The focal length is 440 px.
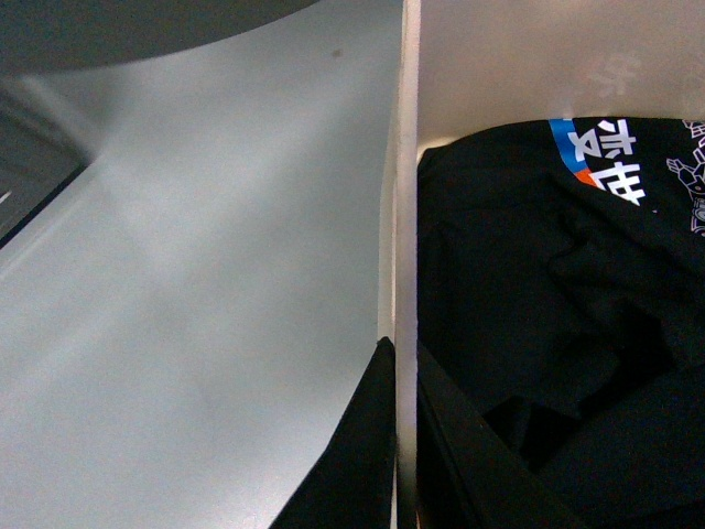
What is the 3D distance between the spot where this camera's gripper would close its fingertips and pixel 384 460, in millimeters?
40

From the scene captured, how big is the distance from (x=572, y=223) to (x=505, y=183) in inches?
1.68

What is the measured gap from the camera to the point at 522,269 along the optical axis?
0.788 ft

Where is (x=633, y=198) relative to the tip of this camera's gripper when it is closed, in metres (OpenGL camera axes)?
(0.144, 0.058, -0.137)

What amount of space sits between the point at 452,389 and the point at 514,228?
0.190 meters

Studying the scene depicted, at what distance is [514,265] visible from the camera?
0.241 m

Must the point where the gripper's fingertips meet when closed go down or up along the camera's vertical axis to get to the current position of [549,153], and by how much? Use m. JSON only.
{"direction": "up", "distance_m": 0.085}

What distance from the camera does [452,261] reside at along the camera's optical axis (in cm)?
24.3

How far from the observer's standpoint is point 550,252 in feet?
0.794

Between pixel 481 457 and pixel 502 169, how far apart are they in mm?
211

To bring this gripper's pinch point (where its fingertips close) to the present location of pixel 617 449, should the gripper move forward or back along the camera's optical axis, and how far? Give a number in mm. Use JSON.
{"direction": "forward", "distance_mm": 113}

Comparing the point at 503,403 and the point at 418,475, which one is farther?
the point at 503,403

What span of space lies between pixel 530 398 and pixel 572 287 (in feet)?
0.209

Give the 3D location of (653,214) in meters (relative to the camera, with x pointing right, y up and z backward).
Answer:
(0.162, 0.030, -0.234)

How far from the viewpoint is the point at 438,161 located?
0.826 feet

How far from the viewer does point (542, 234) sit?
245mm

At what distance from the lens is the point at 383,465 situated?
0.205 feet

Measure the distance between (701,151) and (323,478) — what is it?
0.919 ft

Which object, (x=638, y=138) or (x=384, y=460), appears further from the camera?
(x=638, y=138)

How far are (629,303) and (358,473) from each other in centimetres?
21.9

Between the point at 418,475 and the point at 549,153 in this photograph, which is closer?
the point at 418,475

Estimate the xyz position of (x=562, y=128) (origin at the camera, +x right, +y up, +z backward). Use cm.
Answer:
(11.9, 8.1, -24.7)

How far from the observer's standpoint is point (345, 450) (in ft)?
0.214

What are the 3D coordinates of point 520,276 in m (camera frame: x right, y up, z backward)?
(0.092, -0.003, -0.239)

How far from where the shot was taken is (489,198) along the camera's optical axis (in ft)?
0.811
